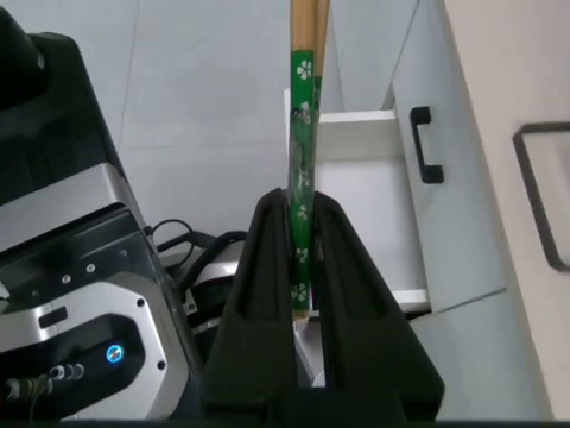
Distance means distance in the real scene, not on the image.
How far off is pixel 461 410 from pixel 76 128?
1.671 feet

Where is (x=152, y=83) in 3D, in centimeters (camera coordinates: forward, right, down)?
(133.7, -46.3, -45.3)

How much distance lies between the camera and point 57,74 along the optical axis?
0.423 m

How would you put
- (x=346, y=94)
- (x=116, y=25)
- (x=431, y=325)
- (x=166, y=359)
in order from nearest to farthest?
1. (x=166, y=359)
2. (x=431, y=325)
3. (x=346, y=94)
4. (x=116, y=25)

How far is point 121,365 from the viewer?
0.344 m

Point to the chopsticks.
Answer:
(304,131)

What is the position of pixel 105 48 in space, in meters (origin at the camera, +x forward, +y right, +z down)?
(1.416, -0.670, -0.617)

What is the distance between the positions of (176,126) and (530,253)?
1.172 meters

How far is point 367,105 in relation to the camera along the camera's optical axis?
0.806 meters

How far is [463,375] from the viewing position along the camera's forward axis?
16.02 inches

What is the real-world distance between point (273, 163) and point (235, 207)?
17.8 centimetres

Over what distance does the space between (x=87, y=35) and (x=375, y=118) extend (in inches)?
51.48

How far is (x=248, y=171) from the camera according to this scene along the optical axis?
1.181 m

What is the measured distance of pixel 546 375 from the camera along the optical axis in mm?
235

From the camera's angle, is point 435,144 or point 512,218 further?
point 435,144

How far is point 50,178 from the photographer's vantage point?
1.271 feet

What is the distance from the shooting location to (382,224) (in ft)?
2.226

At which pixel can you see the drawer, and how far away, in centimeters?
[361,203], 69.4 centimeters

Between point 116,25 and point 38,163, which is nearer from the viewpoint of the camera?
point 38,163
